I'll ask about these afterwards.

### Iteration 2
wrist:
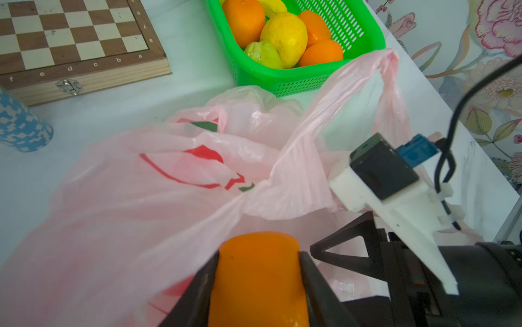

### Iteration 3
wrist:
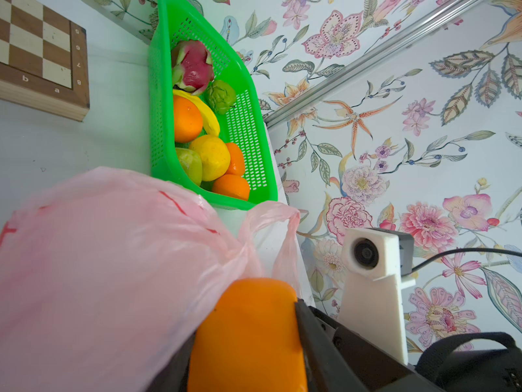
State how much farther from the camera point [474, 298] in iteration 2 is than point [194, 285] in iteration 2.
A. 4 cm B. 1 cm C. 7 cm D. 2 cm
A.

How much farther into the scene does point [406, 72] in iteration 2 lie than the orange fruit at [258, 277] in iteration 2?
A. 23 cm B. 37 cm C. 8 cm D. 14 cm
B.

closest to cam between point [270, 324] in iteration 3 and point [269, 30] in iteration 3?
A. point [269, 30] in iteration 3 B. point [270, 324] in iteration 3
B.

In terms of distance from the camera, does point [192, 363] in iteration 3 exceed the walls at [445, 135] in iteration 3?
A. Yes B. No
B.

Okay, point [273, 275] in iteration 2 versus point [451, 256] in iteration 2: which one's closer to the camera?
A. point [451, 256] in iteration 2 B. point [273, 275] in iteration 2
B.

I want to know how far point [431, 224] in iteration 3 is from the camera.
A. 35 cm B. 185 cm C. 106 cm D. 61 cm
D.

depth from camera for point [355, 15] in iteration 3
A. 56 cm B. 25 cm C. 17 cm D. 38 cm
A.

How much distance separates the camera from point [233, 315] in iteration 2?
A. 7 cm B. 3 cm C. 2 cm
A.

